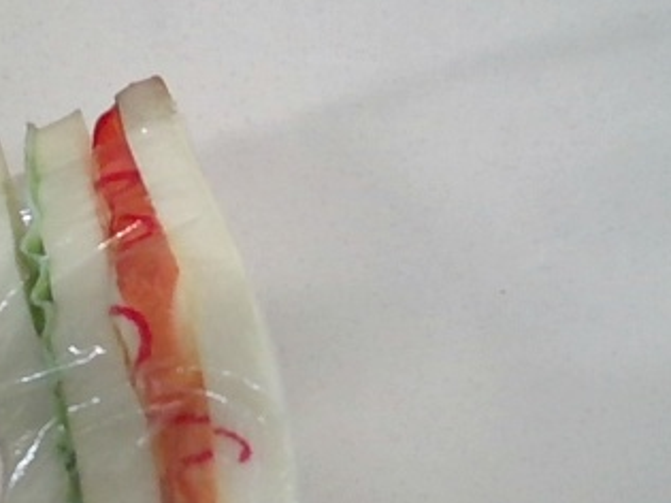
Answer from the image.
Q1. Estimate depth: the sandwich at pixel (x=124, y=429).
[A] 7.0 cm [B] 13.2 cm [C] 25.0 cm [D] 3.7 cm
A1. B

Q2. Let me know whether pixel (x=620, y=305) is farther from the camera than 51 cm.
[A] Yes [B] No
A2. B

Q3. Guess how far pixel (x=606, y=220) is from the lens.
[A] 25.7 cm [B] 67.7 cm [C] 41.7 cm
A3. A

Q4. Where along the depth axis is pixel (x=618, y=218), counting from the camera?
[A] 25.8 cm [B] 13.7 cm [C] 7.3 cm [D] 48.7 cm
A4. A

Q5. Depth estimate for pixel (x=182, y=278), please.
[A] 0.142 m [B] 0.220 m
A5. A

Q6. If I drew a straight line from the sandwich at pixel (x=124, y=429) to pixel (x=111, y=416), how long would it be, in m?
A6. 0.003 m

